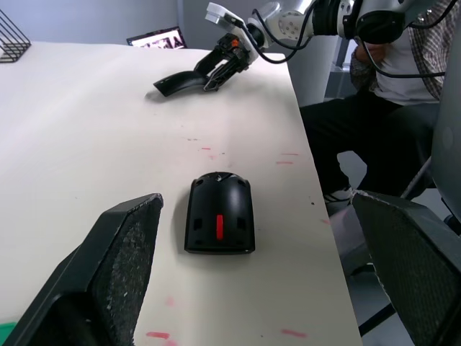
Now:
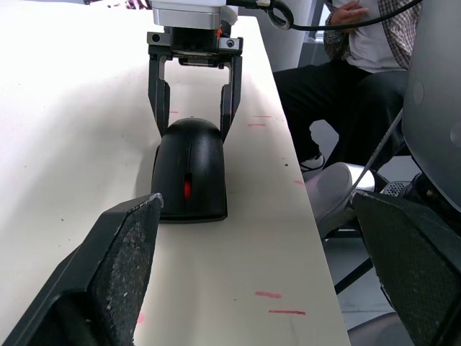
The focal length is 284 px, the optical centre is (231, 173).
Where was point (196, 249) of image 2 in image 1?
[225, 283]
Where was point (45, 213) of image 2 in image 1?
hidden
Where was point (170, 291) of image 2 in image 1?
[200, 322]
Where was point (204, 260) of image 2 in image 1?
[232, 294]
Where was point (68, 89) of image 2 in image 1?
[113, 124]
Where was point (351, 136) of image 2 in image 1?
[379, 169]
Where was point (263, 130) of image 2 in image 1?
[290, 168]
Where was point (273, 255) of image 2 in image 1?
[298, 293]
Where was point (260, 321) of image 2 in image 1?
out of view
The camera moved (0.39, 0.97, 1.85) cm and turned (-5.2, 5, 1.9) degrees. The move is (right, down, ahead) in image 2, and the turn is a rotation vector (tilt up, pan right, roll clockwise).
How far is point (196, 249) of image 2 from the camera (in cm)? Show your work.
Same point in image 1: (225, 283)
Lens distortion: small
Corrected for the turn = (225, 283) rotated by (5.2, -5, -1.9) degrees = (204, 255)
Shift in x = 204 - 196 = 8 px, too small to triangulate
Estimated depth ≈ 19.7 cm
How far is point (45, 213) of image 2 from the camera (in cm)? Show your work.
Same point in image 1: hidden, so can't triangulate
Estimated depth ≈ 21.2 cm
